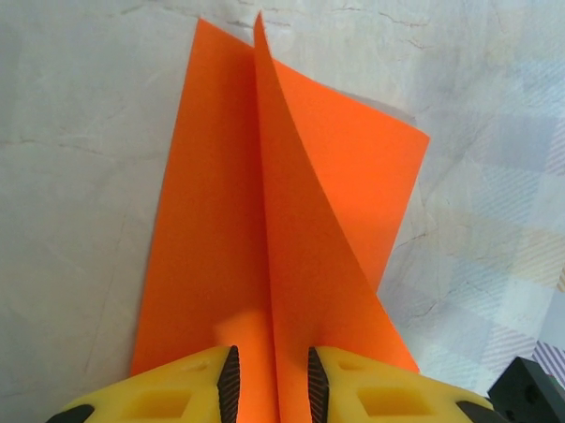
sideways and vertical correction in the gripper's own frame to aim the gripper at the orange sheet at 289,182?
right 4 millimetres, then up 44 millimetres
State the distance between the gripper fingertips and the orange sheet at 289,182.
about 46 millimetres
